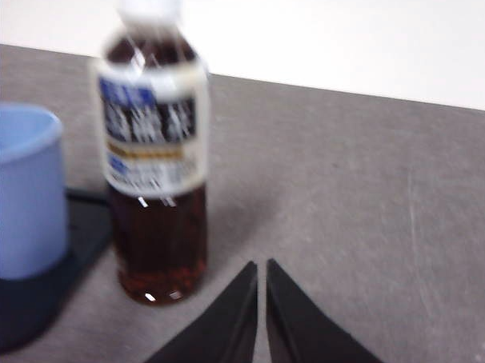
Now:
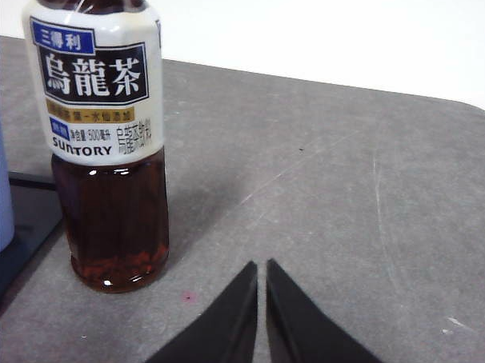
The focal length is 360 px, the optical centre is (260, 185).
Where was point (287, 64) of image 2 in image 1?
[323, 76]
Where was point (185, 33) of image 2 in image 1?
[223, 47]
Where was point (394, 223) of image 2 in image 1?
[429, 244]
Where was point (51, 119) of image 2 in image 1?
[111, 157]
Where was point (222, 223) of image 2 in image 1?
[257, 241]
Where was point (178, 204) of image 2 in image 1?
[214, 220]
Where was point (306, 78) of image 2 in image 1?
[342, 89]
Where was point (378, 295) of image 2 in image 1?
[410, 319]
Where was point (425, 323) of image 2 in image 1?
[456, 350]
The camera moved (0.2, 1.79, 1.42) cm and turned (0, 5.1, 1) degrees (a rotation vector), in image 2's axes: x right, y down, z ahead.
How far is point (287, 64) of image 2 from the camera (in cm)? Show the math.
In image 1: (323, 76)
Lens distortion: small
Corrected for the turn = (323, 76) rotated by (0, -5.1, -1) degrees = (289, 76)
Shift in y = 76 - 64 = 12 px
Pixels from centre = 76 - 185 = -109 px
Depth = (focal length * move down - pixels from centre * move ahead) / shift = (360 * 1.79 - (-109) * 1.42) / 12 = (644.4 - (-154.78)) / 12 = 799.18 / 12 = 66.6 cm
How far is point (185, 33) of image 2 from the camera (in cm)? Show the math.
In image 1: (223, 47)
Lens distortion: small
Corrected for the turn = (223, 47) rotated by (0, -5.1, -1) degrees = (188, 46)
Shift in y = 46 - 33 = 13 px
Pixels from centre = 46 - 185 = -139 px
Depth = (focal length * move down - pixels from centre * move ahead) / shift = (360 * 1.79 - (-139) * 1.42) / 13 = (644.4 - (-197.38)) / 13 = 841.78 / 13 = 64.8 cm
